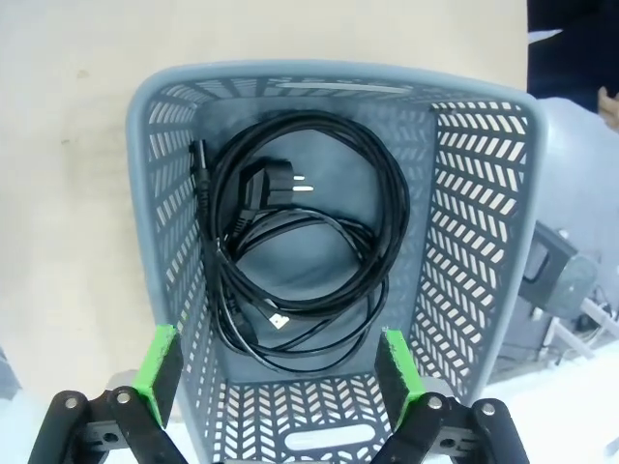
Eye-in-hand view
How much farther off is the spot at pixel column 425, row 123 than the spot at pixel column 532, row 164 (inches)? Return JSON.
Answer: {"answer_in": 3.9}
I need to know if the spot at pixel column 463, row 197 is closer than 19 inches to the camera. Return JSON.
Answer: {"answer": true}
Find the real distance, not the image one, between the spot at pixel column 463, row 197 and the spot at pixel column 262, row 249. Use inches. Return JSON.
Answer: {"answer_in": 6.7}
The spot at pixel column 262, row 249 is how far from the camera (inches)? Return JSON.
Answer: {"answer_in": 11.7}
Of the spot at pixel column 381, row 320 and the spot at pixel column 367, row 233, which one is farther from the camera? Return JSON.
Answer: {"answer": "spot at pixel column 381, row 320"}
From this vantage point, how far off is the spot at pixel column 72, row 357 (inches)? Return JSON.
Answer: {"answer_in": 12.4}
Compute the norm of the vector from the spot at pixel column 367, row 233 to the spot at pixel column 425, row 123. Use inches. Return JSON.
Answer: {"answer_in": 4.2}
